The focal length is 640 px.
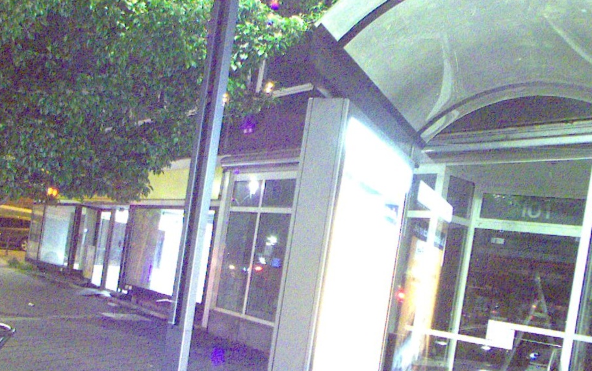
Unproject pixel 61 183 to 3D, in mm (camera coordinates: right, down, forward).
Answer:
(-2106, -27, 5613)

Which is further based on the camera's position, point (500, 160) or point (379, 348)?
point (500, 160)

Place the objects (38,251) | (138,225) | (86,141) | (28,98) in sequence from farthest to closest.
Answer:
(38,251) → (138,225) → (86,141) → (28,98)

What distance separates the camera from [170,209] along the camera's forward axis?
13942 mm

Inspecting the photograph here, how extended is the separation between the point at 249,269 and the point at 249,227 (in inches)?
32.8

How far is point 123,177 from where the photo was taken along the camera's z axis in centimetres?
635

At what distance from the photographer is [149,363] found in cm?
821

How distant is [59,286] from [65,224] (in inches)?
191

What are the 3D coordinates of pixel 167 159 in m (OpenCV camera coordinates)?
(-1.35, -0.26, 6.68)

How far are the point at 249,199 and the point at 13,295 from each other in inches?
232

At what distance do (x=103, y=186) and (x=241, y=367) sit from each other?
13.4 feet

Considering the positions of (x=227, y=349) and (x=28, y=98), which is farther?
(x=227, y=349)

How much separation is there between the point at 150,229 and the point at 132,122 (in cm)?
962

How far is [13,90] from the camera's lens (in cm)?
552

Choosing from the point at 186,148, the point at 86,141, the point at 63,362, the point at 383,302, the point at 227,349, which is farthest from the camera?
the point at 227,349

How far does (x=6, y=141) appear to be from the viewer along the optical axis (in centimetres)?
526

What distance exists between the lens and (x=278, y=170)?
37.3 feet

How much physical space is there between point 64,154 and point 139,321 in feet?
24.4

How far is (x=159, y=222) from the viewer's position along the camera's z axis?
1569 cm

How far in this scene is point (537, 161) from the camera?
7882 mm

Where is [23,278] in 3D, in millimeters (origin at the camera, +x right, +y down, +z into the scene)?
(-8102, 2612, 18123)

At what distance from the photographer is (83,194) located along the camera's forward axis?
19.8 feet

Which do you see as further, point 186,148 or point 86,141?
point 186,148
